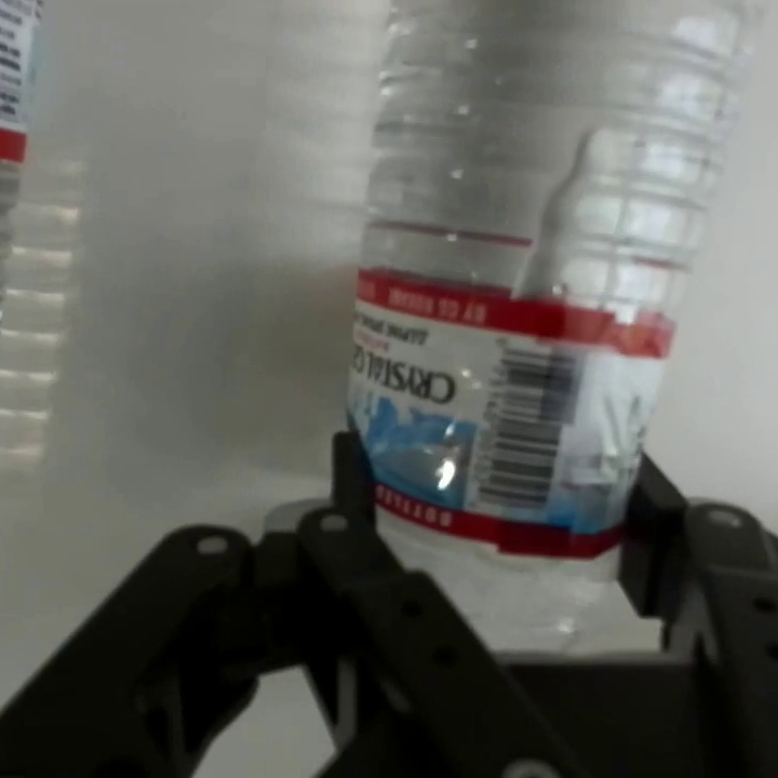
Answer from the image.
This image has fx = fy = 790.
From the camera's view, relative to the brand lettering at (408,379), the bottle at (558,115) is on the right.
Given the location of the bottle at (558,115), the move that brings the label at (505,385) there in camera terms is 1 cm to the right, 4 cm up and 1 cm back.
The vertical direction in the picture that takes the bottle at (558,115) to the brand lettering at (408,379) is down.
